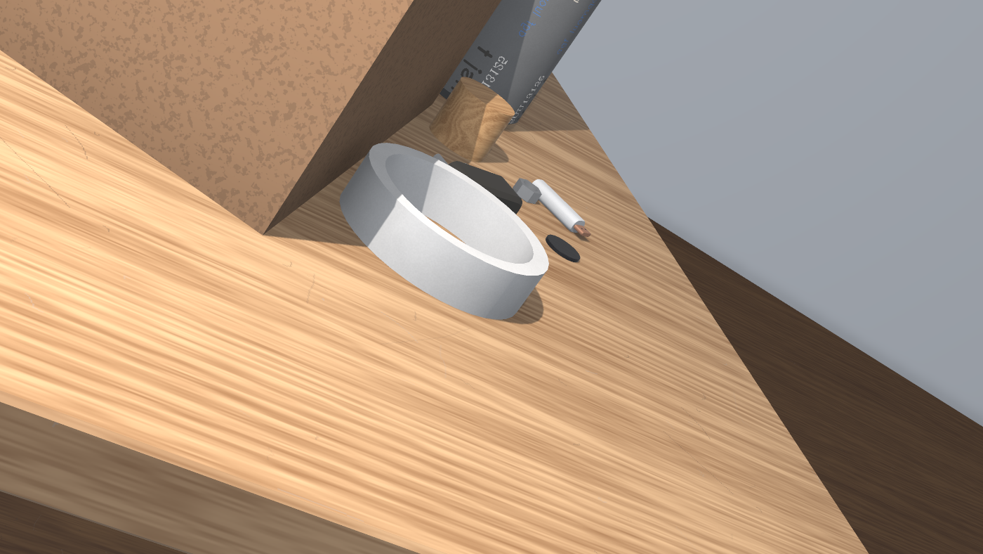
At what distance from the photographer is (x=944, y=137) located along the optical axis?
149.36 inches

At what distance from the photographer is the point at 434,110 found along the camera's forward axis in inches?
33.83

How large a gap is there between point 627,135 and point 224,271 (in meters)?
3.284

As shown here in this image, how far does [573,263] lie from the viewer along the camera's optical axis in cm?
77.9

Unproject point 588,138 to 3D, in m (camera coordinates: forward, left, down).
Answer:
(1.021, -0.064, -0.092)

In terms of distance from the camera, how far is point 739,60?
12.163 feet

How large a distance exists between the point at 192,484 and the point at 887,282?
368.2 cm

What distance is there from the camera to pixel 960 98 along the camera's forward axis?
3755mm

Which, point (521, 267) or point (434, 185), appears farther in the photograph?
point (434, 185)

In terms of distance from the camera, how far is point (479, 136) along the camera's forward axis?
0.813 meters

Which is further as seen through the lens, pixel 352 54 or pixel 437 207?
pixel 437 207

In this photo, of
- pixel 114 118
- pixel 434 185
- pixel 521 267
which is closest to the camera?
pixel 114 118

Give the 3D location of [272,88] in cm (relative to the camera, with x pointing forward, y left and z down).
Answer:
(56.6, 8.0, -6.9)

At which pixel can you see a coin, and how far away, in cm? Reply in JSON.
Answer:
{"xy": [562, 248], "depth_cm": 78.1}

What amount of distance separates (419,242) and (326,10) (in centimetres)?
11.2

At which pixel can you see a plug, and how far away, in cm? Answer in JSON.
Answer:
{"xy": [561, 209], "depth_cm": 82.2}

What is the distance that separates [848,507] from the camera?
2.947 m

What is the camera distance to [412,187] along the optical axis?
2.290 feet

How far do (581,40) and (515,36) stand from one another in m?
2.849
